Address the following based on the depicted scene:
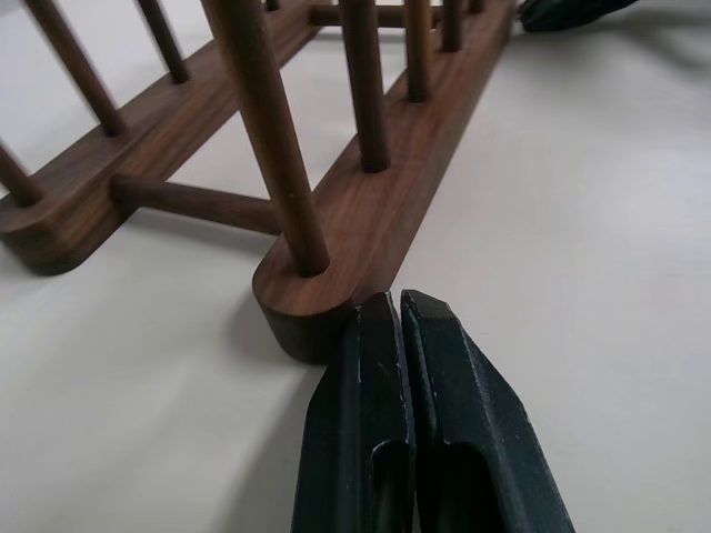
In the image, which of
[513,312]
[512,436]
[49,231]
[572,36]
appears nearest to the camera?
[512,436]

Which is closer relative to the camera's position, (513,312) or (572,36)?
(513,312)

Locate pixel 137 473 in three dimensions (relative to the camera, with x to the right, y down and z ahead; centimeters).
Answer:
(-4.5, 4.3, 9.0)

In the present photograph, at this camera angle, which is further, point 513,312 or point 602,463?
point 513,312

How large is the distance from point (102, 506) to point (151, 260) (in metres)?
0.069

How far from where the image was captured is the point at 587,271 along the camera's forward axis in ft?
0.364

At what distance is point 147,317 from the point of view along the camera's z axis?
0.118m

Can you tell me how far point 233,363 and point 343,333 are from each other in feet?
0.113

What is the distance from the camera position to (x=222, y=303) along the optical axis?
0.118 metres

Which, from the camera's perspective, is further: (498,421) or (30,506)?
(30,506)

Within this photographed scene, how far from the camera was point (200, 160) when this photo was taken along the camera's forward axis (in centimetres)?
17.0

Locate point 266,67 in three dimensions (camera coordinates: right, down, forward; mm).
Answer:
(-13, -31, 66)

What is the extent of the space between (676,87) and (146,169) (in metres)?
0.196

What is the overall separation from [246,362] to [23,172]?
91 mm

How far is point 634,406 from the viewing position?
8.8 cm

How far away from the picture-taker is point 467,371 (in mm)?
68

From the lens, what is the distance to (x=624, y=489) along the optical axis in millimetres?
79

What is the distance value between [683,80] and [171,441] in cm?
20.8

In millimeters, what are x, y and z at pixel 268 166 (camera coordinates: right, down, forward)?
(-15, -18, 76)

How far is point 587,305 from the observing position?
0.105 metres

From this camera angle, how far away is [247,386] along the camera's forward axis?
0.101 meters

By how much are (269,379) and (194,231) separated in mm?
61

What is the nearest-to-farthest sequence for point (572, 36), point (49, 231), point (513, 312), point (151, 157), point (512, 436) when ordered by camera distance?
point (512, 436), point (513, 312), point (49, 231), point (151, 157), point (572, 36)
